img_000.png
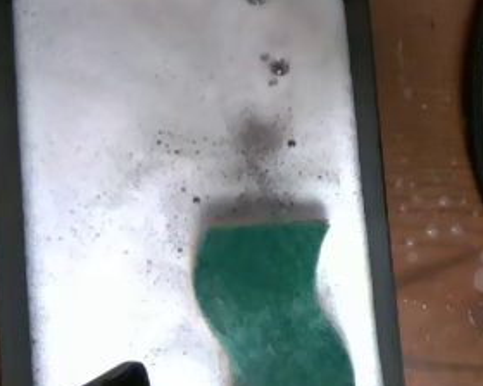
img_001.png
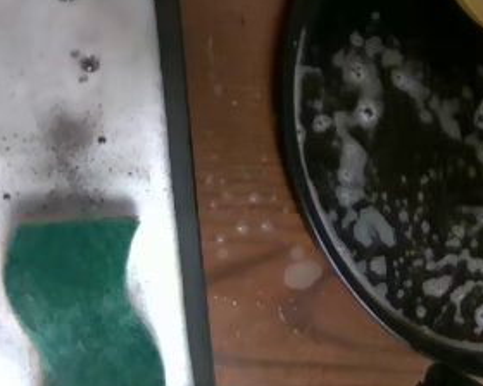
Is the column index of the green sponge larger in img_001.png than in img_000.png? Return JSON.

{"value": "no"}

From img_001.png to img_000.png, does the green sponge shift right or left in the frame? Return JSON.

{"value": "right"}

